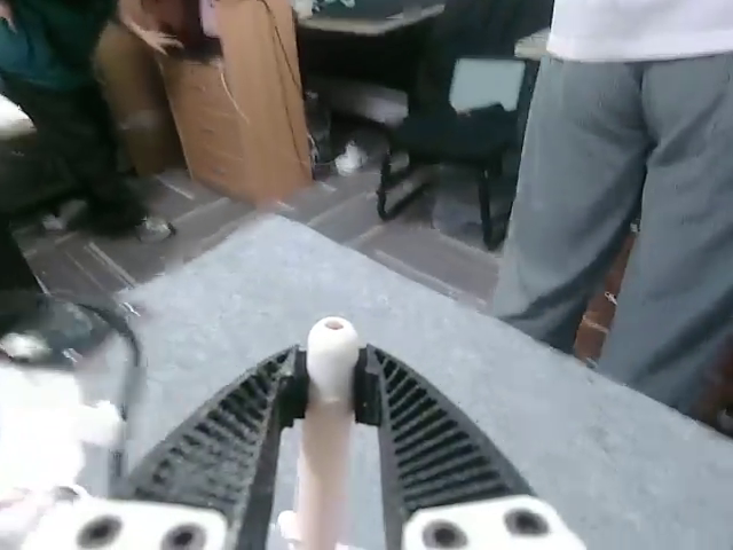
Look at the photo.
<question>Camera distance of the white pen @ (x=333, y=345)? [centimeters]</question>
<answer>Approx. 12.5 cm.</answer>
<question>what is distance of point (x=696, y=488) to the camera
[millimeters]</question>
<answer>Approx. 389 mm.</answer>
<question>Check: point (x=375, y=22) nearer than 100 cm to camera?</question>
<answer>No.</answer>
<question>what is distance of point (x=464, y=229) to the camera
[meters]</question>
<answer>Approx. 1.814 m.</answer>
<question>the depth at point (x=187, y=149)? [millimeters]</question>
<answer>Approx. 2165 mm.</answer>
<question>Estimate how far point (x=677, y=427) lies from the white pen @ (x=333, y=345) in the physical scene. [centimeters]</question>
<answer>Approx. 42.1 cm.</answer>
